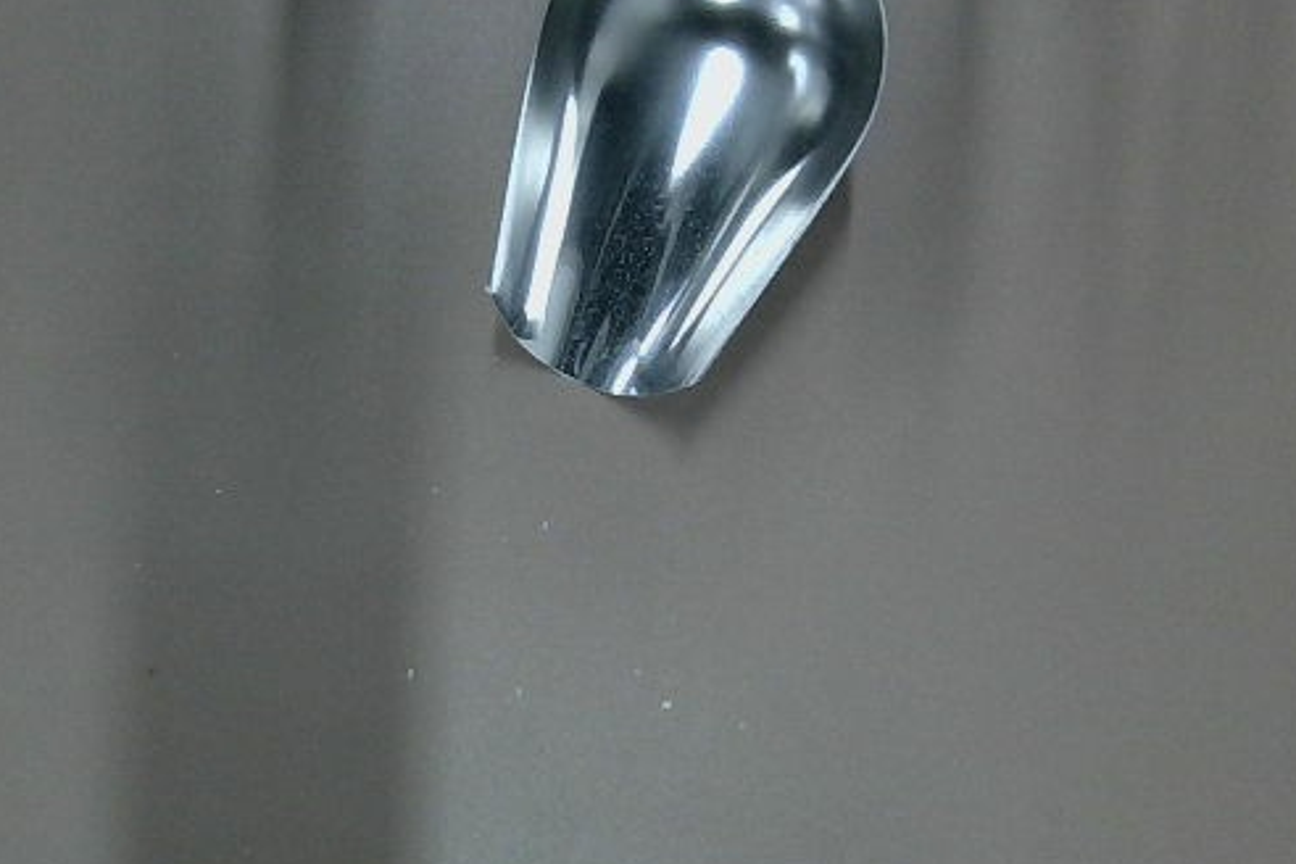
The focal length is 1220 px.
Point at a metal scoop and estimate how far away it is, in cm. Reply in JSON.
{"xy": [707, 72], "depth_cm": 34.6}
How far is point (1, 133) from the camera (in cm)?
37.1
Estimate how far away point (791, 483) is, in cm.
37.6
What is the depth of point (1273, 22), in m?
0.375
